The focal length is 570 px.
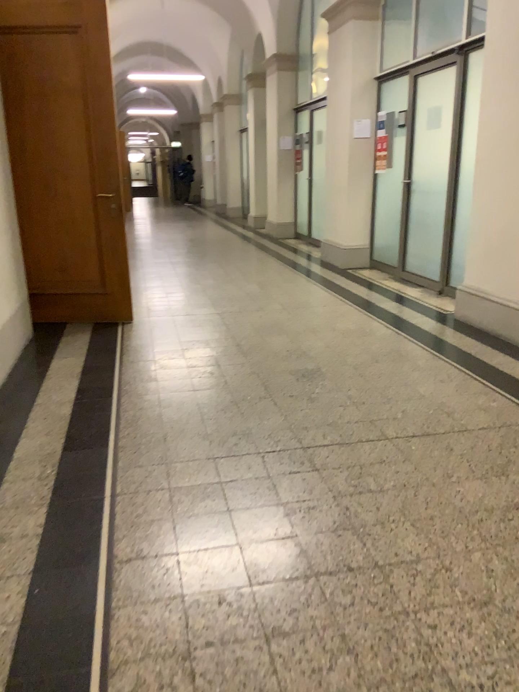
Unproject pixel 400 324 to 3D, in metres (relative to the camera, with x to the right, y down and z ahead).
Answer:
(1.10, -0.11, 4.45)

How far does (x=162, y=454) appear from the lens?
2.50 meters

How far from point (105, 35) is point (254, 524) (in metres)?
3.75

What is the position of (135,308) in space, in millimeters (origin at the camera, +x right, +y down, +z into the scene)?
(-1064, -261, 4949)

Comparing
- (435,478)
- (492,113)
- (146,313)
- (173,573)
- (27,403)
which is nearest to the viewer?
(173,573)

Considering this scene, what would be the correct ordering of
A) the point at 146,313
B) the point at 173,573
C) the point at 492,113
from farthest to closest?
the point at 146,313, the point at 492,113, the point at 173,573

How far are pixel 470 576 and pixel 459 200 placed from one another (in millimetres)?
3377

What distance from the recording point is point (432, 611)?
62.7 inches

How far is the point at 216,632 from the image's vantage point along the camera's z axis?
5.00ft

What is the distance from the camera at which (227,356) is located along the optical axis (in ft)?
12.3

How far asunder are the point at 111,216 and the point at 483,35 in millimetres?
3012

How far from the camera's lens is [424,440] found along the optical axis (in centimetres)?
261

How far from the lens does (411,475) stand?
2.31 m

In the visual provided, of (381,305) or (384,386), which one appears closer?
(384,386)

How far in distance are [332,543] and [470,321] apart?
2892 millimetres

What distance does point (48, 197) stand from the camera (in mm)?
4426

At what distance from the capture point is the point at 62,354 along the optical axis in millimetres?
3861

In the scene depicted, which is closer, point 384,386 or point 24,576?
point 24,576

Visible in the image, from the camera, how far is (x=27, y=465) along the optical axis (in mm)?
2434

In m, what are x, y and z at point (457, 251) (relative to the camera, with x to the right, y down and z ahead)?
(1.57, -0.69, 4.53)

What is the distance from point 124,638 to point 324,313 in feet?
11.6

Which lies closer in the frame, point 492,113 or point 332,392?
point 332,392

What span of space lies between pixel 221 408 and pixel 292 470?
0.73 m
